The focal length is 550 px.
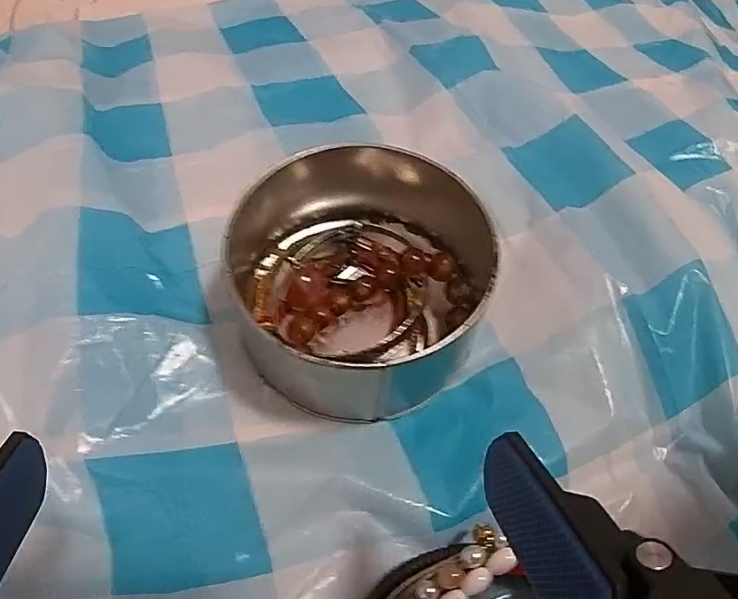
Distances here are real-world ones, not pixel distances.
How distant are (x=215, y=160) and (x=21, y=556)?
20.6 cm

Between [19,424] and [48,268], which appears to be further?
[48,268]

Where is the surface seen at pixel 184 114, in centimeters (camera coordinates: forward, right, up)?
(29.0, -10.4, 10.8)

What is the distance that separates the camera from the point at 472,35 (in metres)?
0.34

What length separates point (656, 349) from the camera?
0.675 ft

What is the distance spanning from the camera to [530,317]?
0.22 m

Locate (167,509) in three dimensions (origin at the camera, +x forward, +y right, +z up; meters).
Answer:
(0.166, -0.066, -0.072)

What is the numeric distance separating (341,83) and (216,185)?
117 millimetres

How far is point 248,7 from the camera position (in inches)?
15.58

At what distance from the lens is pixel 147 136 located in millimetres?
275

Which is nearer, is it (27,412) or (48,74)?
(27,412)

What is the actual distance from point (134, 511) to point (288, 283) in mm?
105

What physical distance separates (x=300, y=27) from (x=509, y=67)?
0.16 metres

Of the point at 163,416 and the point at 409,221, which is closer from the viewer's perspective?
the point at 163,416

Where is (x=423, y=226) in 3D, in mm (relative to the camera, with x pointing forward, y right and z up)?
(225, 23, 30)

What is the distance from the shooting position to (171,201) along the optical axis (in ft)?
0.81

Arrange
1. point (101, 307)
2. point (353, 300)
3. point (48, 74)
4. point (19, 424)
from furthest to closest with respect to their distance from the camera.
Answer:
point (48, 74), point (353, 300), point (101, 307), point (19, 424)

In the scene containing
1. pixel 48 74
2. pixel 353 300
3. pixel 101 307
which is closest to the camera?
pixel 101 307

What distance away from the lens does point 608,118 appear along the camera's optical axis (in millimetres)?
321

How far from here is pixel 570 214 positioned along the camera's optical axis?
24.6cm

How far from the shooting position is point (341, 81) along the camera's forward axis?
0.32 m

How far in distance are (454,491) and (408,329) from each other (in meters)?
0.07

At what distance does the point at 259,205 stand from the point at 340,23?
0.804 feet
